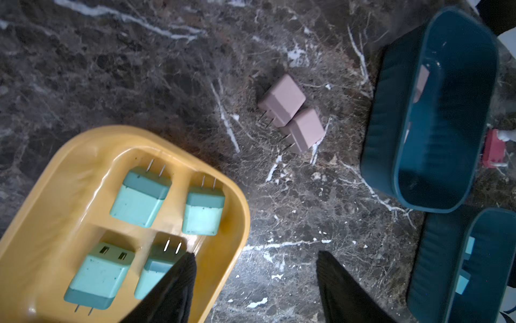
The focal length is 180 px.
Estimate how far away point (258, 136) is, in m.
0.236
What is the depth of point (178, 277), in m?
0.076
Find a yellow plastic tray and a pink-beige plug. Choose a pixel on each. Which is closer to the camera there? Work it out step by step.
Yellow plastic tray: at (63, 220), depth ≈ 17.4 cm
Pink-beige plug: at (283, 99), depth ≈ 21.2 cm
Compare the depths: 17.4 < 21.2
Closer to the camera: yellow plastic tray
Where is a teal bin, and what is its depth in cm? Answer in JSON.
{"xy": [423, 137], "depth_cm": 31.6}
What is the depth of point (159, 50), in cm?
19.4
